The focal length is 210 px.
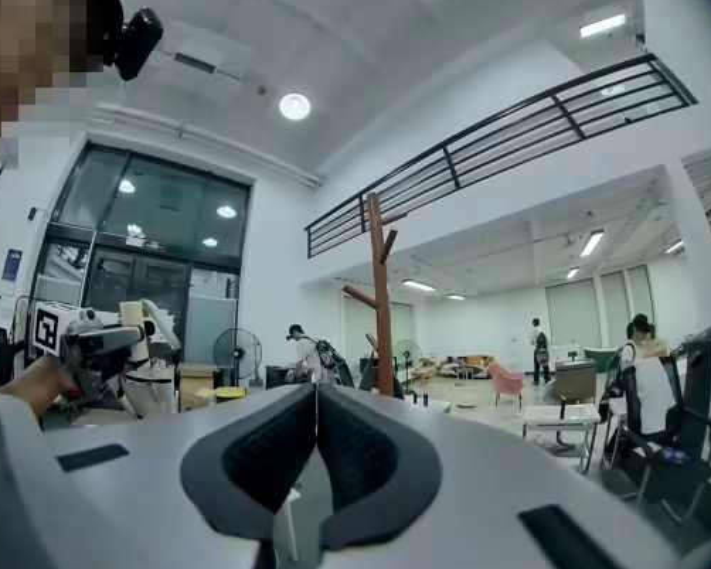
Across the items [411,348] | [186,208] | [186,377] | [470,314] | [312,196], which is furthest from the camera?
[470,314]

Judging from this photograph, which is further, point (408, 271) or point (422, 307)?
point (422, 307)

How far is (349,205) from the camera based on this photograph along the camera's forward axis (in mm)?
3713

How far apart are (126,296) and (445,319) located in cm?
860.2

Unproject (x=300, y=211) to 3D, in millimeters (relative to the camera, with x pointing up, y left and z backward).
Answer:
(1621, 1173, -4468)

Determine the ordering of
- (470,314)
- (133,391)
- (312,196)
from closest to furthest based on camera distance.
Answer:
(133,391)
(312,196)
(470,314)

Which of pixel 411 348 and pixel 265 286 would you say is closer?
pixel 265 286

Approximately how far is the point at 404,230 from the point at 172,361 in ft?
12.799

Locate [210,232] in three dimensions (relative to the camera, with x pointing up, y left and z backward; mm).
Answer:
(960, 2610, -3283)

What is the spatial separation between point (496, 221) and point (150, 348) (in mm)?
4725

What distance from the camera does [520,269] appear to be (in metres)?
4.173

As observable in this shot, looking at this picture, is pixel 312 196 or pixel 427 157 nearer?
pixel 427 157

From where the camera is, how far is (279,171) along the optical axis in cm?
409.3

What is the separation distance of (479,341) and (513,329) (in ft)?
3.784

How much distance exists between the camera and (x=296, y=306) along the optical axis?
404.9cm

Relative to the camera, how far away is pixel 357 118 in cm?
363.5

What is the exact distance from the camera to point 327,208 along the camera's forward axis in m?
4.154

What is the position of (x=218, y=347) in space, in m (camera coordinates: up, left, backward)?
(-1.060, 2.222, -3.003)

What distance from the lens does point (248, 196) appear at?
3.952m

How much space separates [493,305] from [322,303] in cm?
556.8

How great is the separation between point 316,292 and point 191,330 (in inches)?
98.48

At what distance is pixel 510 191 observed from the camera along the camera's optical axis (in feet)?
5.916

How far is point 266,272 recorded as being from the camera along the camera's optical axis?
146.24 inches
